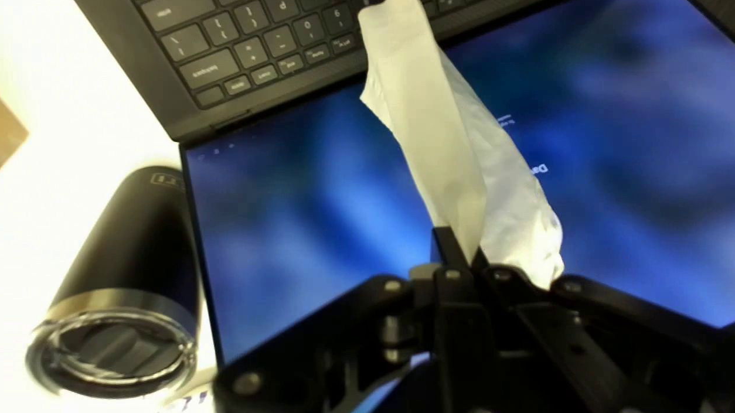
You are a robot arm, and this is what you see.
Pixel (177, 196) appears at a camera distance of 28.0 cm.
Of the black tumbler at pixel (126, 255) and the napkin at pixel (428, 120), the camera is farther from the black tumbler.
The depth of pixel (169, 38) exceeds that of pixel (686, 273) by 4.5 cm.
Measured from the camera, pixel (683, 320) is 10.5 cm away.
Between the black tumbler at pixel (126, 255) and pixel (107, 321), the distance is 3.5 cm.
